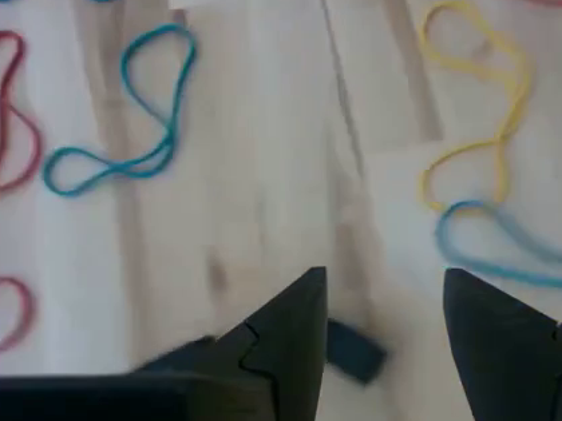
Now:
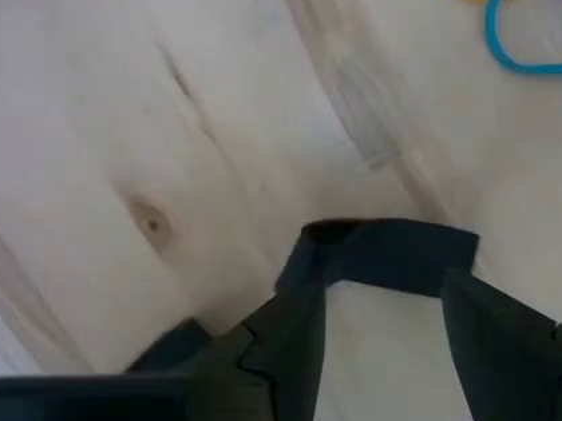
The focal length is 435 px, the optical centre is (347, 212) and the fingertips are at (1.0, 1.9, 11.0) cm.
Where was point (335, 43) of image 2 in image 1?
[345, 211]
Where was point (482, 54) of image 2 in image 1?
[432, 243]
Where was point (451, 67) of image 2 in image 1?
[412, 244]
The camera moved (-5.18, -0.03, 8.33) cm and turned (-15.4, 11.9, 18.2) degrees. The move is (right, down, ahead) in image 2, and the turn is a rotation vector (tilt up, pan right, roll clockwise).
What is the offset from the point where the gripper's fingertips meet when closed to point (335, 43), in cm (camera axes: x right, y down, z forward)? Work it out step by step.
Match in image 1: (345, 211)
Lens distortion: small
Corrected for the turn = (345, 211) rotated by (15.4, -11.9, -18.2) degrees = (233, 107)
Parallax in x = 233 - 335 = -102 px
Pixels from centre = 233 - 347 = -114 px
Depth = (focal length · move right - pixels from centre · move ahead) / parallax = (435 · (-5.18) - (-114) · 8.33) / (-102) = (-2253.3 - (-949.62)) / (-102) = -1303.68 / (-102) = 12.8 cm
Right of the camera = (x - centre x) · depth / focal length = (335 - 347) · 12.8 / 435 = -0.4 cm
Down from the camera = (y - centre y) · depth / focal length = (43 - 212) · 12.8 / 435 = -5.0 cm
Offset = (right, down, depth) - fingertips = (-0.4, -5.0, 12.8) - (1.0, 1.9, 11.0) = (-1.4, -6.9, 1.8) cm
If I closed now, would that point be between the fingertips? no
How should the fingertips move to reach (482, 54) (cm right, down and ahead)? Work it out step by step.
Match in image 1: (432, 243)
Lens distortion: small
Corrected for the turn = (432, 243) rotated by (15.4, -11.9, -18.2) degrees = (329, 113)
Parallax in x = 329 - 482 = -153 px
Pixels from centre = 329 - 347 = -18 px
Depth = (focal length · move right - pixels from centre · move ahead) / parallax = (435 · (-5.18) - (-18) · 8.33) / (-153) = (-2253.3 - (-149.94)) / (-153) = -2103.36 / (-153) = 13.7 cm
Right of the camera = (x - centre x) · depth / focal length = (482 - 347) · 13.7 / 435 = 4.3 cm
Down from the camera = (y - centre y) · depth / focal length = (54 - 212) · 13.7 / 435 = -5.0 cm
Offset = (right, down, depth) - fingertips = (4.3, -5.0, 13.7) - (1.0, 1.9, 11.0) = (3.3, -6.9, 2.7) cm
If I closed now, would that point be between the fingertips? no
